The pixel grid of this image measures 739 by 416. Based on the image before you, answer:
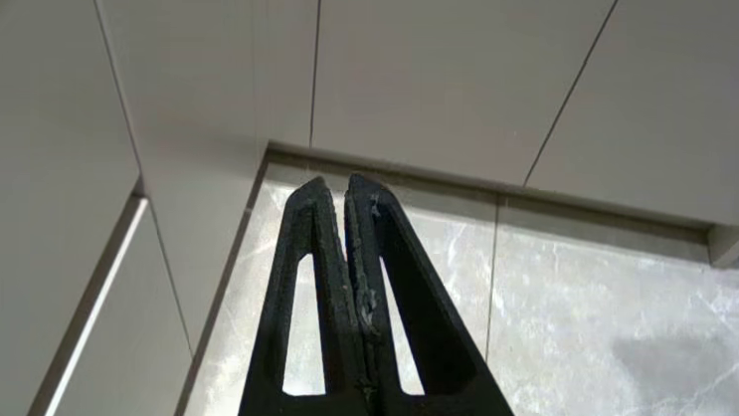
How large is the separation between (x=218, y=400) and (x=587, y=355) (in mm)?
527

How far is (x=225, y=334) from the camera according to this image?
0.902 meters

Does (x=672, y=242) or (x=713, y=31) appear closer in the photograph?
(x=713, y=31)

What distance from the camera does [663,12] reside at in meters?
0.729

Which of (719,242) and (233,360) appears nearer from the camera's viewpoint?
(233,360)

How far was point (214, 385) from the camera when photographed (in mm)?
856

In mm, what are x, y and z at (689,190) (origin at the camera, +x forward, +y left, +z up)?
(949, -434, 22)

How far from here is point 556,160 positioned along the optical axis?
933mm

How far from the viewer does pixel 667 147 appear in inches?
34.91

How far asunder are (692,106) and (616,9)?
0.182m

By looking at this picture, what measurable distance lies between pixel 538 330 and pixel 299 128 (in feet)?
1.504

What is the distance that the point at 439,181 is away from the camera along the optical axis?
3.651 ft

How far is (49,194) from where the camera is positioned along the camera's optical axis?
348 mm

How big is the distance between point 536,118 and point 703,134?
0.660 ft

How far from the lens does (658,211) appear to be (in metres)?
0.995

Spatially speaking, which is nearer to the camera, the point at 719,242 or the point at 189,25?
the point at 189,25

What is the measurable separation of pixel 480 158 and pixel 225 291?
421 mm

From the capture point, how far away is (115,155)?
16.92 inches

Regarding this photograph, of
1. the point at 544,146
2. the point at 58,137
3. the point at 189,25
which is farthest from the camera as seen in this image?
the point at 544,146

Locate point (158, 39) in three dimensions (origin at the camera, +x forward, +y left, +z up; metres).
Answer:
(0.461, 0.157, 0.124)

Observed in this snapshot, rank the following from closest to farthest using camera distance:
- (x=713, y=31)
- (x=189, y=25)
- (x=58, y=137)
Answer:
(x=58, y=137)
(x=189, y=25)
(x=713, y=31)

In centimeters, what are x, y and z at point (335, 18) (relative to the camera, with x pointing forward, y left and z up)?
(79.2, 4.6, 22.9)

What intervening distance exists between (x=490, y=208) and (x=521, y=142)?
203 mm
